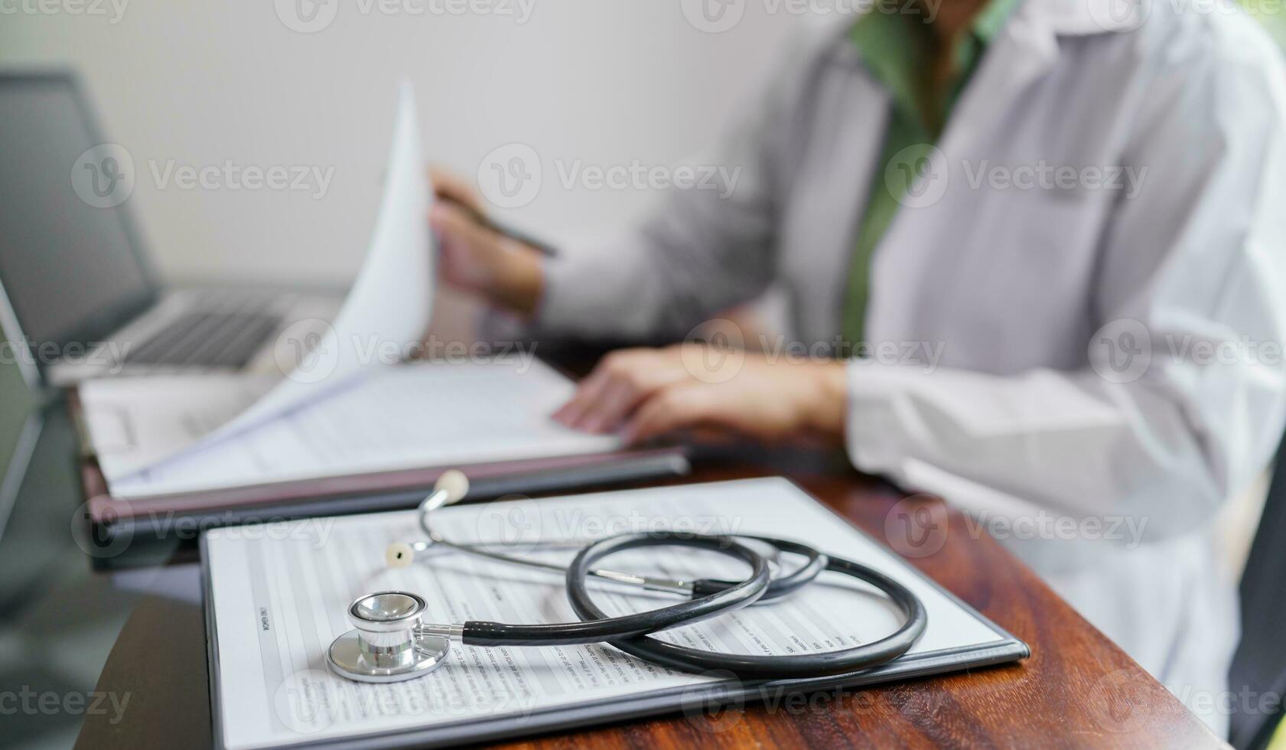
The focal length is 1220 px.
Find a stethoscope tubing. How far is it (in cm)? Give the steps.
Pixel: (786, 660)
Endpoints: (580, 617), (922, 632)
Apparent size = √((922 − 580)² + (632 − 617)²) = 342 px
Actual size ≈ 12.6 cm
Distance from the camera = focal length × actual size ÷ apparent size = 1220 × 12.6 ÷ 342 = 44.9 cm
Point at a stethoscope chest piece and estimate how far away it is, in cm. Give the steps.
Pixel: (387, 640)
Endpoints: (330, 647), (447, 638)
Apparent size = √((447 − 330)² + (647 − 638)²) = 117 px
Actual size ≈ 4.3 cm
Distance from the camera = focal length × actual size ÷ apparent size = 1220 × 4.3 ÷ 117 = 44.8 cm
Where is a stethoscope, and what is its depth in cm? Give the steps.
Pixel: (426, 646)
Endpoints: (349, 610), (919, 604)
Apparent size = √((919 − 349)² + (610 − 604)²) = 570 px
Actual size ≈ 21.2 cm
Distance from the camera = focal length × actual size ÷ apparent size = 1220 × 21.2 ÷ 570 = 45.4 cm
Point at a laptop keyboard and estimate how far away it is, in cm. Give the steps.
Pixel: (207, 340)
Endpoints: (125, 357), (279, 324)
Apparent size = √((279 − 125)² + (357 − 324)²) = 157 px
Actual size ≈ 11.9 cm
Distance from the camera = focal length × actual size ÷ apparent size = 1220 × 11.9 ÷ 157 = 92.5 cm
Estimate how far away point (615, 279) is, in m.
1.111
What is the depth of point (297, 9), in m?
1.343
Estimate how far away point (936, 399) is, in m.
0.732
